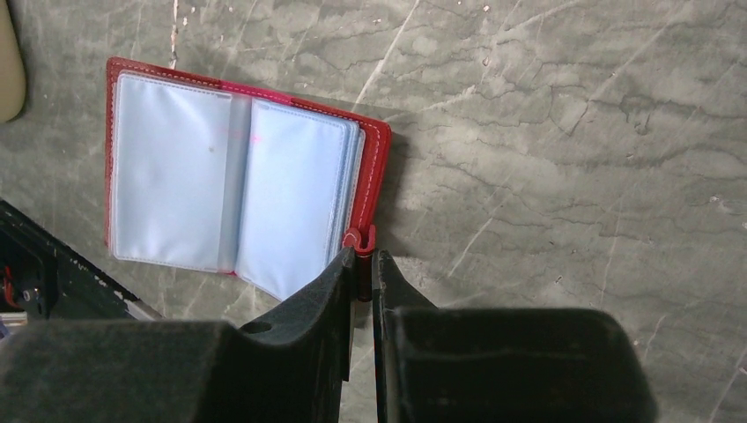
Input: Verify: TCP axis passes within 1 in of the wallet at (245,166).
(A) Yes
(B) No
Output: B
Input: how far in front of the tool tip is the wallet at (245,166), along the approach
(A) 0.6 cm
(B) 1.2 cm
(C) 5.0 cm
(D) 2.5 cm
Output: C
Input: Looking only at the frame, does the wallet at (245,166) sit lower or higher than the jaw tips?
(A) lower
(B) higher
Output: B
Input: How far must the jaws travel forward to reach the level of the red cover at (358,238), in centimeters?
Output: 1.3 cm
